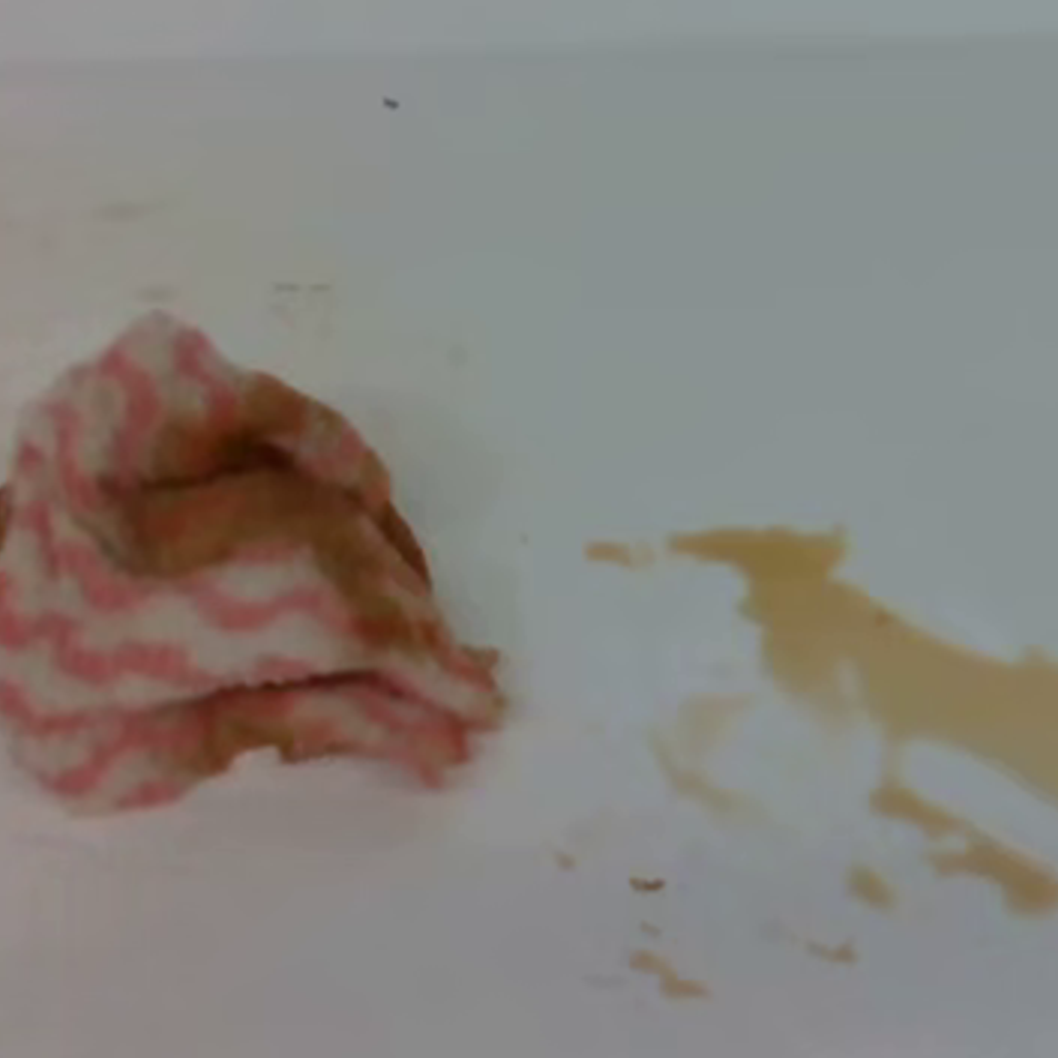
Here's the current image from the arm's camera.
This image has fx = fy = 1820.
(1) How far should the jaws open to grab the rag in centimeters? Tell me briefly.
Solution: Around 9.6 centimeters across.
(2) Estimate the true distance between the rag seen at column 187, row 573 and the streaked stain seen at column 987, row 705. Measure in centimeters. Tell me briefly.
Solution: About 17.6 centimeters apart.
